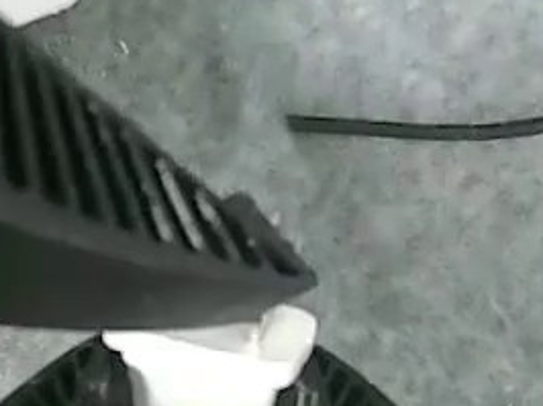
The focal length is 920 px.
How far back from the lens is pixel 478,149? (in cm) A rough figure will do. That's 21 cm.
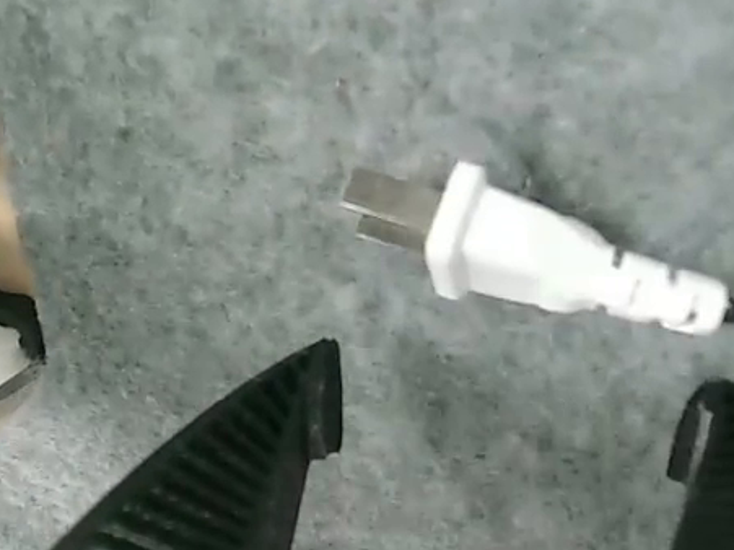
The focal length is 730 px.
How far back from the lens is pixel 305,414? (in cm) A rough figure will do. That's 12 cm.
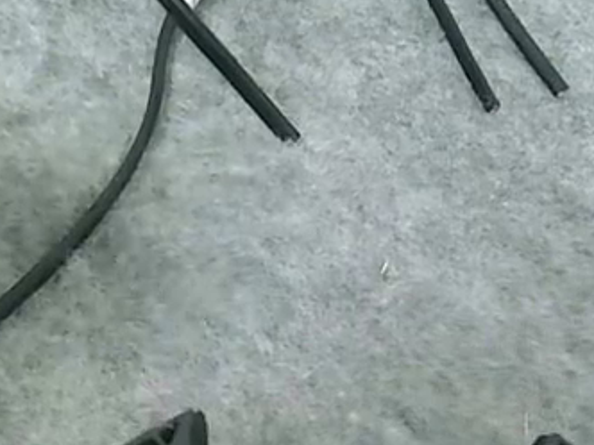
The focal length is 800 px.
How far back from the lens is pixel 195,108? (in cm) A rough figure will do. That's 21 cm.
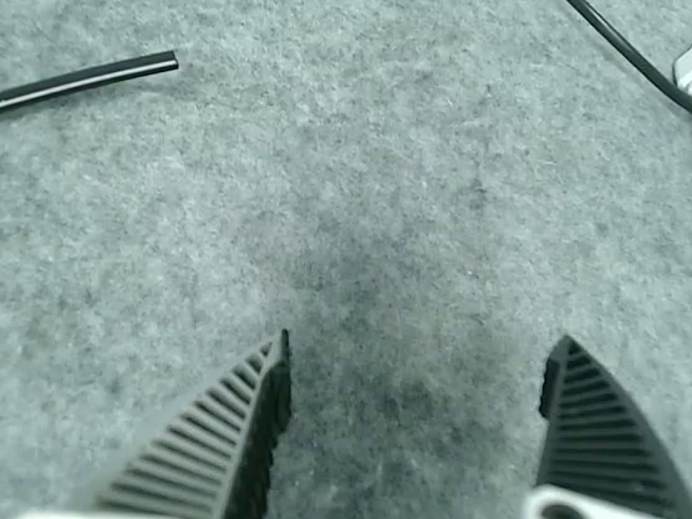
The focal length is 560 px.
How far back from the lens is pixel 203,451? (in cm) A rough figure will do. That's 9 cm.
